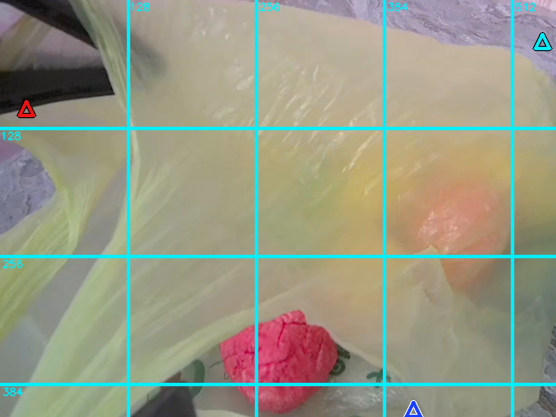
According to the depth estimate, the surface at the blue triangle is 29.1 centimeters from the camera.
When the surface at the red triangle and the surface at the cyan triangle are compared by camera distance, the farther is the surface at the cyan triangle.
